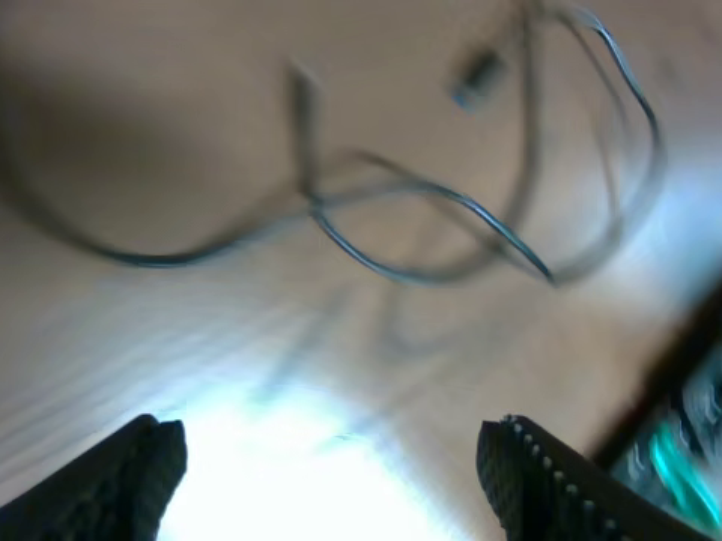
Check if point (53, 75) is closer to camera than point (707, 176). Answer yes or no. Answer: yes
Which of point (48, 305) and point (291, 423) is at the greater distance from the camera? Answer: point (291, 423)
Find the distance between point (492, 409) and the camera. Report lengths in millimeters. Leave out the unit. Answer: 309
Is the distance from the camera to point (292, 359) smaller than the distance from the camera to point (637, 457)? Answer yes or no. Answer: yes
Distance from point (637, 457) to point (48, 305)? Report lengths in millimeters. Leave out the unit. Answer: 388
I'm wondering how far point (707, 176) is from point (292, 359). Report lengths in millimeters. Leave out the unit. Answer: 400
Can you estimate how far point (291, 423) is from point (492, 409)? Report lengths in millimeters. Leave out the unit. Answer: 133
